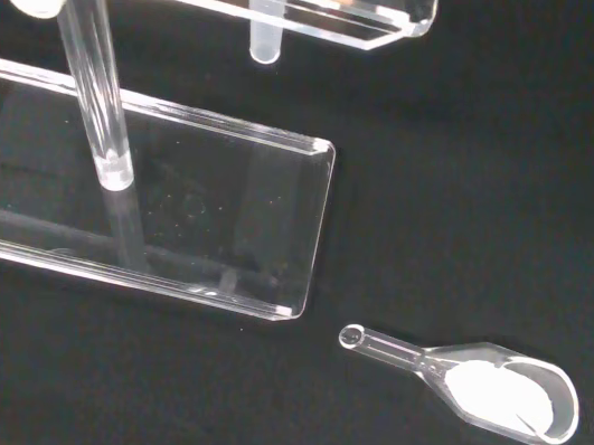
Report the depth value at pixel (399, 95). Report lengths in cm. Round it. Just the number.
37
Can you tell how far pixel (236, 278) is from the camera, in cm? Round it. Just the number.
31
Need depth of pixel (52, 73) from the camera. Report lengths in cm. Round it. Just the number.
35
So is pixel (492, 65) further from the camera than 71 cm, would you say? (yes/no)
no
